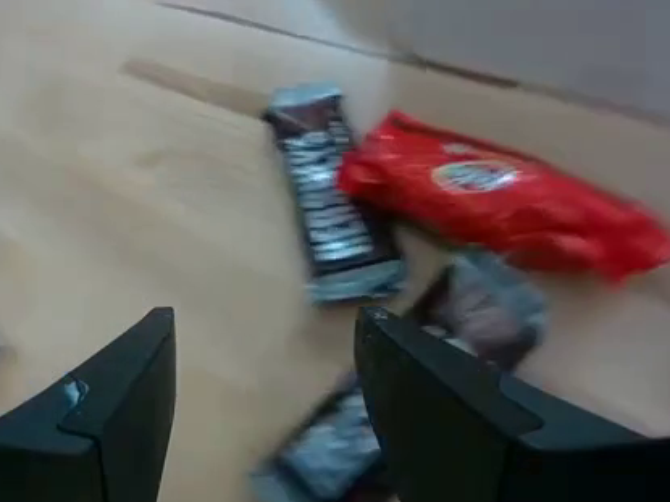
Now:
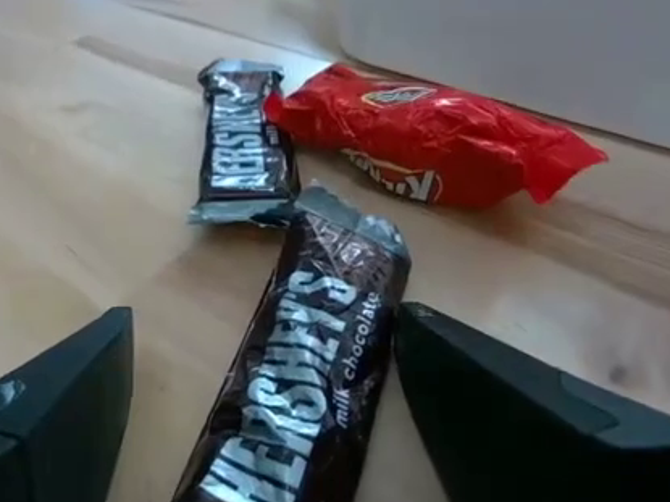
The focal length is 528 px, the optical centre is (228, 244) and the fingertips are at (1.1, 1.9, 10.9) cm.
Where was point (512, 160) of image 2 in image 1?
[598, 253]
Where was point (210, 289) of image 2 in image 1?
[330, 362]
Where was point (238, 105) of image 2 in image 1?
[309, 151]
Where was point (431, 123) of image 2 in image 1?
[516, 217]
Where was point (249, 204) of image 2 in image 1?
[359, 274]
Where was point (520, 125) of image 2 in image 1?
[604, 214]
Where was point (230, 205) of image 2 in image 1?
[342, 278]
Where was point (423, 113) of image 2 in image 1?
[506, 207]
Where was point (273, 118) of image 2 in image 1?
[352, 190]
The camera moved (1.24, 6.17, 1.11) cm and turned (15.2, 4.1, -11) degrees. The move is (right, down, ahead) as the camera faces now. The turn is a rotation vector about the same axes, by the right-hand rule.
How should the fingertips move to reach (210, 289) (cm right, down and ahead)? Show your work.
Match in image 1: (330, 362)
Lens distortion: small
Without the rotation = (330, 362) rotated by (-15.2, -4.1, 11) degrees = (259, 536)
Parallax in y = 536 - 289 = 247 px
Pixels from centre = 536 - 244 = 292 px
Depth = (focal length × move down - pixels from centre × move ahead) / parallax = (528 × 6.17 - 292 × 1.11) / 247 = (3257.76 - 324.12) / 247 = 2933.64 / 247 = 11.9 cm
Right of the camera = (x - centre x) × depth / focal length = (210 - 228) × 11.9 / 528 = -0.4 cm
Down from the camera = (y - centre y) × depth / focal length = (289 - 244) × 11.9 / 528 = 1.0 cm
Offset = (right, down, depth) - fingertips = (-0.4, 1.0, 11.9) - (1.1, 1.9, 10.9) = (-1.5, -0.9, 1.0) cm
Would closing now pinch that exact spot? maybe
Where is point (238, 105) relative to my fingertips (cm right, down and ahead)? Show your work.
Match in image 1: (309, 151)
Lens distortion: small
Without the rotation = (309, 151) rotated by (-15.2, -4.1, 11) degrees = (273, 305)
Parallax in y = 305 - 105 = 200 px
Pixels from centre = 305 - 244 = 61 px
Depth = (focal length × move down - pixels from centre × move ahead) / parallax = (528 × 6.17 - 61 × 1.11) / 200 = (3257.76 - 67.71) / 200 = 3190.05 / 200 = 16.0 cm
Right of the camera = (x - centre x) × depth / focal length = (238 - 228) × 16.0 / 528 = 0.3 cm
Down from the camera = (y - centre y) × depth / focal length = (105 - 244) × 16.0 / 528 = -4.2 cm
Offset = (right, down, depth) - fingertips = (0.3, -4.2, 16.0) - (1.1, 1.9, 10.9) = (-0.8, -6.1, 5.1) cm
Would closing now pinch that exact spot? no
